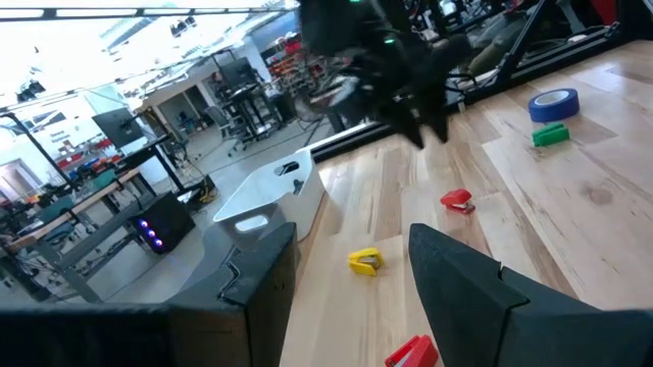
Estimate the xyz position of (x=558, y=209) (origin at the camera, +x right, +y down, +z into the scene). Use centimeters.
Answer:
(23.2, 2.3, 33.0)

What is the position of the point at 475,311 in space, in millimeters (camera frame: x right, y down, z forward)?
(31, 26, 69)

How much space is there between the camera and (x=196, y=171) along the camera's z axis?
4805 mm

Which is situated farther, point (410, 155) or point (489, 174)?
point (410, 155)

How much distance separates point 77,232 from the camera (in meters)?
3.097

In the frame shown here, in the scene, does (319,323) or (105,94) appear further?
(105,94)

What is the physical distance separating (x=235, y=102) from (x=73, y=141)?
7.116 feet

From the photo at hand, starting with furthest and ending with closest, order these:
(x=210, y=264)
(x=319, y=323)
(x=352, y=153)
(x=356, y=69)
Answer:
1. (x=352, y=153)
2. (x=210, y=264)
3. (x=356, y=69)
4. (x=319, y=323)

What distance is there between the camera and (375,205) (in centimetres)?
50.9

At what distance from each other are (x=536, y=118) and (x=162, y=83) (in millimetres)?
5243

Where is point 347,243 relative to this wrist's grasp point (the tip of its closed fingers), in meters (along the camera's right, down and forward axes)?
(0.015, 0.058, 0.346)

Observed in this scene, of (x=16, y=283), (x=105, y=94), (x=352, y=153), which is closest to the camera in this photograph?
(x=352, y=153)

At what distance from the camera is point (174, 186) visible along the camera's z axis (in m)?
4.430

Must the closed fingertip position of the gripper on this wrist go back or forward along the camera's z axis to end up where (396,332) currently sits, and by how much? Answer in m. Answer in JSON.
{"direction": "forward", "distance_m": 0.186}

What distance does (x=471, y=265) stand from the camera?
0.246 ft

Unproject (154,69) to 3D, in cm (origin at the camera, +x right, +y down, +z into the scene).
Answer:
(-247.7, -166.8, 465.8)

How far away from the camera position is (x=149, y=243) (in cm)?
335.9

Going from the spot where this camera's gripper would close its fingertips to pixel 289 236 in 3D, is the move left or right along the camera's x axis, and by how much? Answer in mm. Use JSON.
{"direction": "left", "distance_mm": 21}

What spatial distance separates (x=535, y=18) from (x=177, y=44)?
521.8cm

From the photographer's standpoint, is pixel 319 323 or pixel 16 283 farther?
pixel 16 283

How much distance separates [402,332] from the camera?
0.960ft

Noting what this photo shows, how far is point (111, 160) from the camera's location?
3.598m

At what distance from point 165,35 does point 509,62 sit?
5229 mm

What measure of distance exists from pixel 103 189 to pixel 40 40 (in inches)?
76.60

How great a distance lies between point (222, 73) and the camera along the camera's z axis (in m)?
5.009

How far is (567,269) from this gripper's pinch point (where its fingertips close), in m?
0.252

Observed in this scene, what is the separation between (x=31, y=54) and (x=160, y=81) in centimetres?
142.4
